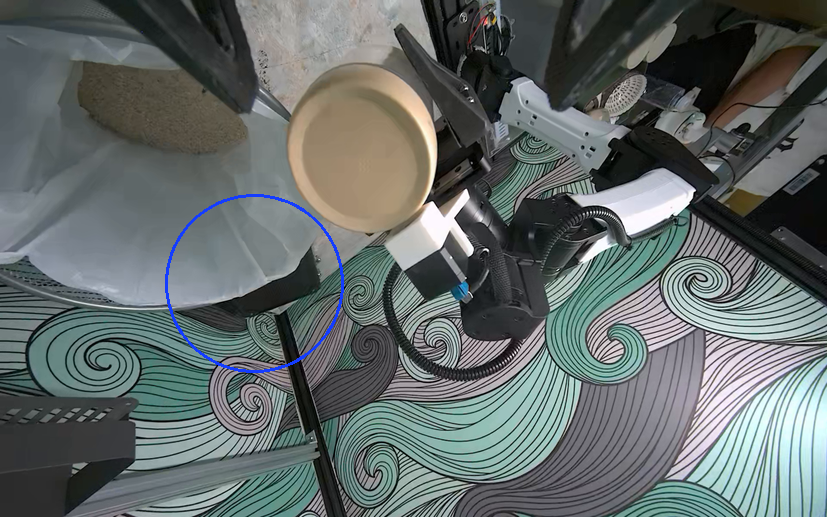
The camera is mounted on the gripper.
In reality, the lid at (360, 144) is 7.8 centimetres wide.
